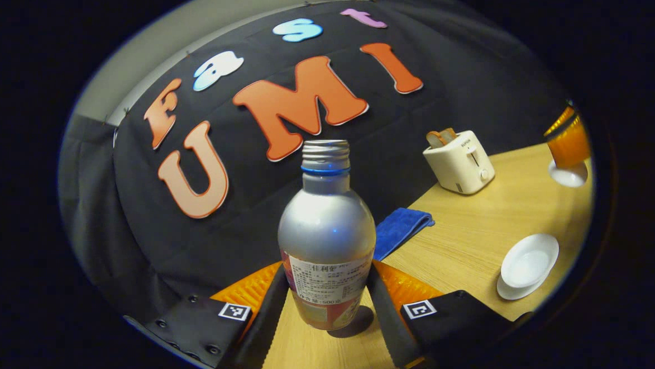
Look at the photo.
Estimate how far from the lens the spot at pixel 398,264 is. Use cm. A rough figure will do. 30
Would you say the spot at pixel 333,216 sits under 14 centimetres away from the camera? yes
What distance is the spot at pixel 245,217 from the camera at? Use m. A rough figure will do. 0.48
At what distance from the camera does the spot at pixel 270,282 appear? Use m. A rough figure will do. 0.10
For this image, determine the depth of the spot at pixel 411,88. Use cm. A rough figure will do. 49
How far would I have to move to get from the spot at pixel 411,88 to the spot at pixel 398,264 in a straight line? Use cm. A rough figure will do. 61
